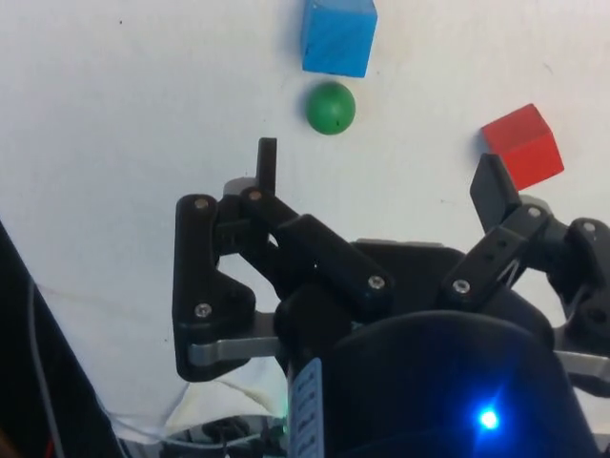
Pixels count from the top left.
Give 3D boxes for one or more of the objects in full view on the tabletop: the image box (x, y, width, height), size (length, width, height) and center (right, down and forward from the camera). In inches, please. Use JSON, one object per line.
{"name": "green ball", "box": [306, 82, 50, 53], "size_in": [1.6, 1.3, 1.6], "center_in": [0.8, -4.3, 19.6]}
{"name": "red cube", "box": [482, 104, 82, 87], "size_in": [1.9, 1.9, 2.0], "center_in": [7.7, -3.0, 20.7]}

